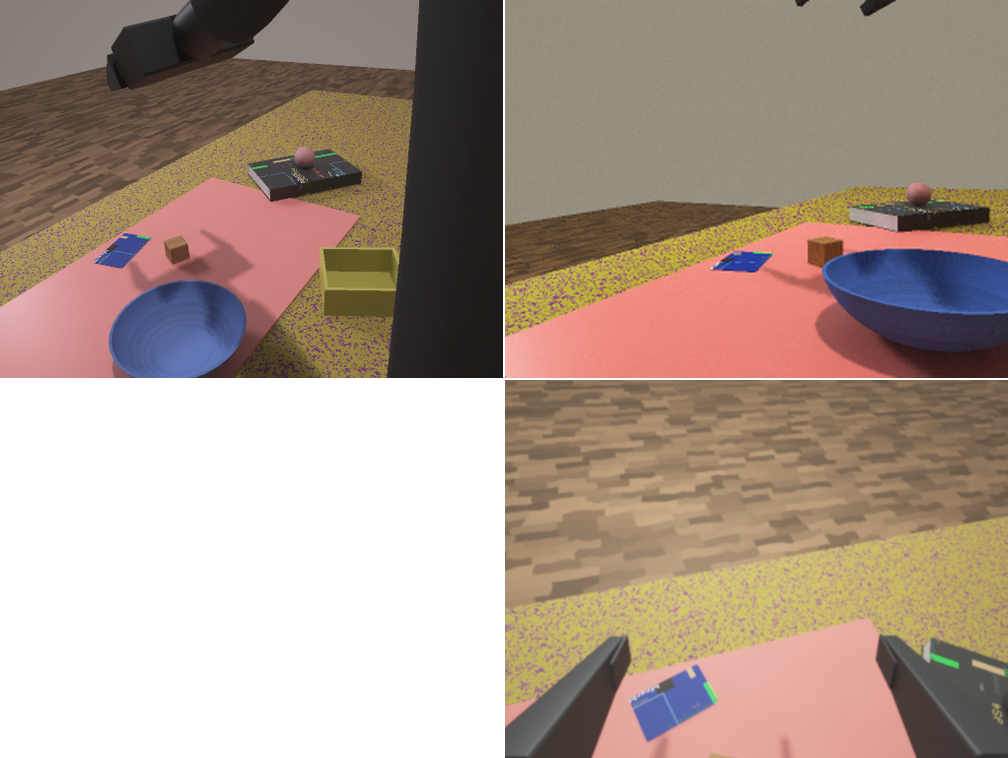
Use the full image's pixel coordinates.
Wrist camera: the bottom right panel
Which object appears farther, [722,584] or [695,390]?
[695,390]

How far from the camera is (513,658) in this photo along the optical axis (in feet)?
1.436

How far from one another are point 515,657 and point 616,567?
36.26 inches

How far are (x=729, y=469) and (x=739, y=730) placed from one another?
154.5 centimetres

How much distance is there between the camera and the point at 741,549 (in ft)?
4.771

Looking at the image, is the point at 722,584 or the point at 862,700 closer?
the point at 862,700

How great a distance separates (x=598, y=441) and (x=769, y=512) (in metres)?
0.958

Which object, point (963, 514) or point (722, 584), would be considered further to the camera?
point (963, 514)

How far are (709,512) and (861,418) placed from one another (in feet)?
4.396

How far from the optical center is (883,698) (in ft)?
1.493

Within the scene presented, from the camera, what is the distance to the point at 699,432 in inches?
78.55

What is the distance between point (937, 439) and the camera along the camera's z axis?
2.247 metres

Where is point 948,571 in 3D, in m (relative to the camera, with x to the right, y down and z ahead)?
(0.317, 0.004, 0.616)

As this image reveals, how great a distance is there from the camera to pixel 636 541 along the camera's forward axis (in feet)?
4.657

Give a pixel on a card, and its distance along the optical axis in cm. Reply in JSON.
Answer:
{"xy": [672, 702], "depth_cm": 42.2}

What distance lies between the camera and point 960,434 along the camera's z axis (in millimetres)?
2330

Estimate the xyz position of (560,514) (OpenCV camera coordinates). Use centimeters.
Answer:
(-78.3, -22.0, 147.1)

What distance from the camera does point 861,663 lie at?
0.483 meters
